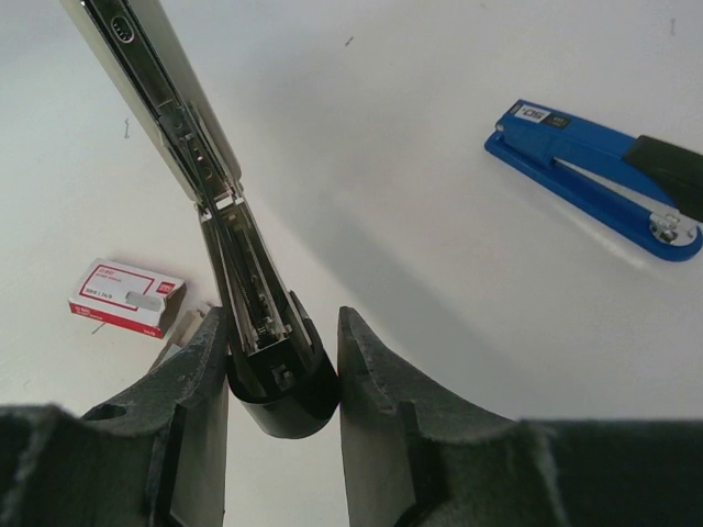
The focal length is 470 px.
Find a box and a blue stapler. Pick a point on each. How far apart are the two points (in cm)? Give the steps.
Box: pixel (127, 296), depth ≈ 30.4 cm
Blue stapler: pixel (651, 187), depth ≈ 28.3 cm
Gap in the image plane ≈ 33.1 cm
Depth gap = 30.4 - 28.3 = 2.1 cm
Straight-line distance = √(gap in the image plane² + depth gap²) = √(33.1² + 2.1²) = 33.2 cm
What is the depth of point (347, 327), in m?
0.127
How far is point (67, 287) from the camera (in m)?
0.331
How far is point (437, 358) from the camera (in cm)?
28.8
